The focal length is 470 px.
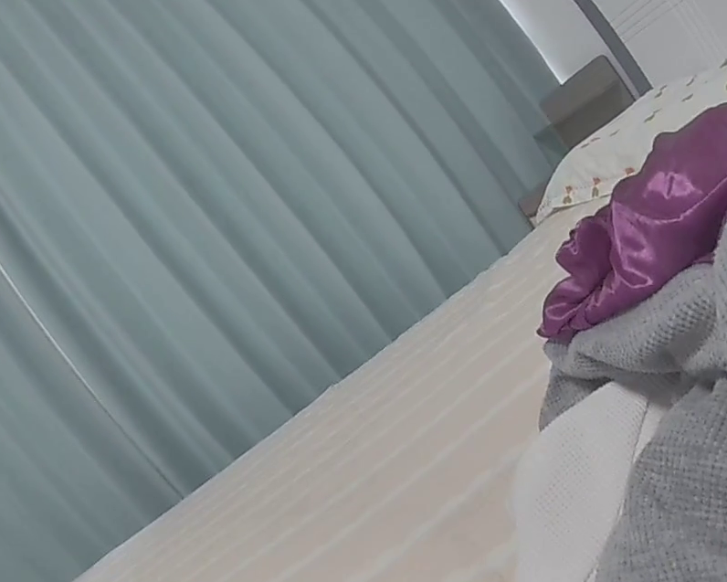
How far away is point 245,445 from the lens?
1.326m

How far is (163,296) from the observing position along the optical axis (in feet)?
4.262

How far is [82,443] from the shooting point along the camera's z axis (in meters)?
1.270

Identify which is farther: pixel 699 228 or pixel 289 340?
pixel 289 340

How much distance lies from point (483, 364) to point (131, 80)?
1318 mm

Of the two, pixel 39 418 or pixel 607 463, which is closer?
pixel 607 463

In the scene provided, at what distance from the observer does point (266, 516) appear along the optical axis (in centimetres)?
51.4

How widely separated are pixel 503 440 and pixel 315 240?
108.1cm

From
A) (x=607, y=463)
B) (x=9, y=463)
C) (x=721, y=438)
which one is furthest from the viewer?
(x=9, y=463)

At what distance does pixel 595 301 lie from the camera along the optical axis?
0.254 metres

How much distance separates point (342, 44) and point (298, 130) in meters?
0.301

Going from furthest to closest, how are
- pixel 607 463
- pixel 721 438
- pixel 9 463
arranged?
pixel 9 463
pixel 607 463
pixel 721 438

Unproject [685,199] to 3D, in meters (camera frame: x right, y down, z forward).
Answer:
(0.155, -0.050, 0.208)

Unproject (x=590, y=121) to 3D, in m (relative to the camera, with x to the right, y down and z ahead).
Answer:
(0.652, -0.510, 1.310)

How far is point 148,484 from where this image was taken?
1.293 meters

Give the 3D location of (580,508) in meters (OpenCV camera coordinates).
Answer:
(0.098, 0.092, 0.183)

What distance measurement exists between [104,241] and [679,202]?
139.7 centimetres

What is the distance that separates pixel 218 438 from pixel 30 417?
62.8cm

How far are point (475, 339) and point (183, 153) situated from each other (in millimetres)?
1056

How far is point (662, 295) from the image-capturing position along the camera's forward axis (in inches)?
7.56

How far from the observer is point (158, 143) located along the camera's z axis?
129.8cm

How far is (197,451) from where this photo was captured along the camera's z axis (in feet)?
4.285
